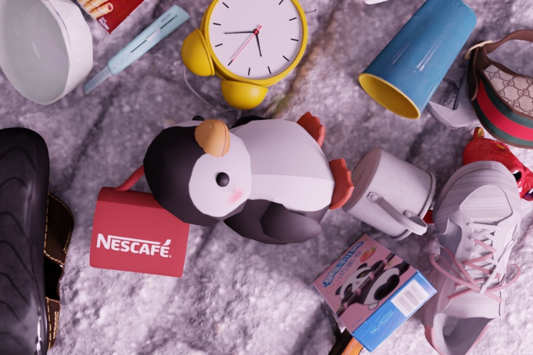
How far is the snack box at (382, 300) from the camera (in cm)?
64.8
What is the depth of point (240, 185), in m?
0.543
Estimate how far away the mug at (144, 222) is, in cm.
65.6
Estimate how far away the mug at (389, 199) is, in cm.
66.1
